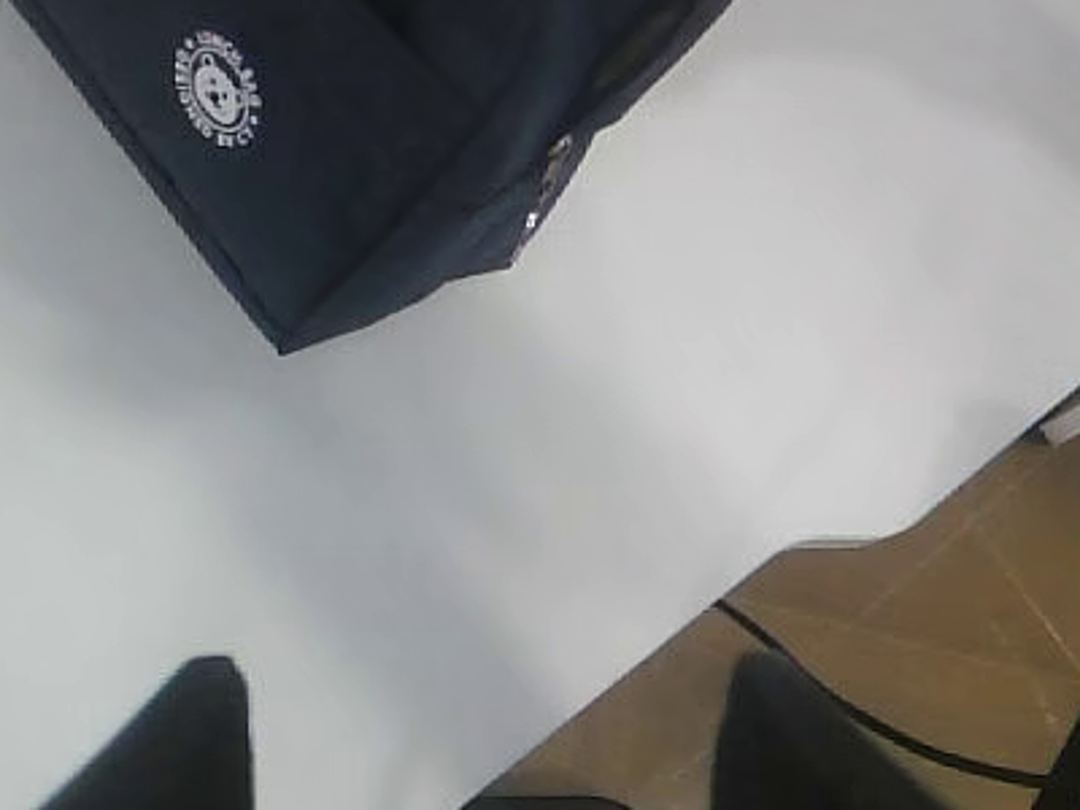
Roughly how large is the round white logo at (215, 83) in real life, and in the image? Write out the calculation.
Real size: about 3.7 cm
Edge pixels: (191, 35), (246, 144)
Size in the image = sqrt((246 - 191)^2 + (144 - 35)^2) = 122 px
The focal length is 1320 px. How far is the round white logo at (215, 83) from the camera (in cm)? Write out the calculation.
Depth = focal length * real size / size in the image = 1320 * 3.7 / 122 = 40.0 cm
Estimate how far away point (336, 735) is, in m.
0.432
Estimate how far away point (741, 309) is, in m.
0.548
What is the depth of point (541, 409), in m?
0.500
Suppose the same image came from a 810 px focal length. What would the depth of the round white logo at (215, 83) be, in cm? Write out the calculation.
Depth = focal length * real size / size in the image = 810 * 3.7 / 122 = 24.6 cm
